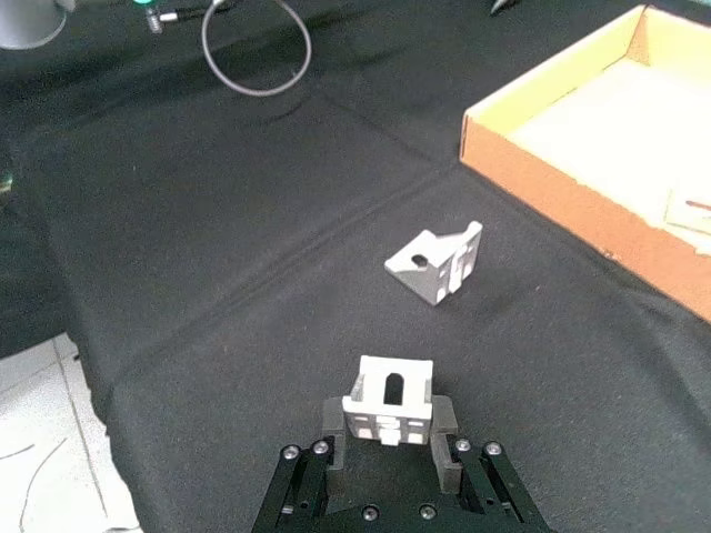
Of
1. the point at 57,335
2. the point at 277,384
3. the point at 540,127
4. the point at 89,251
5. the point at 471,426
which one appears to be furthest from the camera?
the point at 57,335

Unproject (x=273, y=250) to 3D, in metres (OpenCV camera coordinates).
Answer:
(-0.051, -0.011, 0.280)

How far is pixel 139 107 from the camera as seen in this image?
1.277 ft

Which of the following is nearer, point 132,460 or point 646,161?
point 132,460

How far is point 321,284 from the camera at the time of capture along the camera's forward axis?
26.1cm

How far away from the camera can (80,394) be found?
1005 millimetres

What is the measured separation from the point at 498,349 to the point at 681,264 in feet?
0.333

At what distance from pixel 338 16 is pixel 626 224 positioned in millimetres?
369

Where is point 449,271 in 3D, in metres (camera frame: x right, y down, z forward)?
(0.049, 0.002, 0.229)

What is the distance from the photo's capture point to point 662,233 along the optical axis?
21.9 centimetres

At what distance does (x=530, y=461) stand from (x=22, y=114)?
491mm

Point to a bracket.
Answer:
(389,403)

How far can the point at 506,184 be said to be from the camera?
29.1cm

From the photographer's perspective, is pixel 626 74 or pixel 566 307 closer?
pixel 566 307

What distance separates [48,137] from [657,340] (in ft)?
1.551

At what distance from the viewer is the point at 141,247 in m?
0.291

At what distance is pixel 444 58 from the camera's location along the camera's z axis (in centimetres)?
39.6

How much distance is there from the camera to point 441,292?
23.9 centimetres
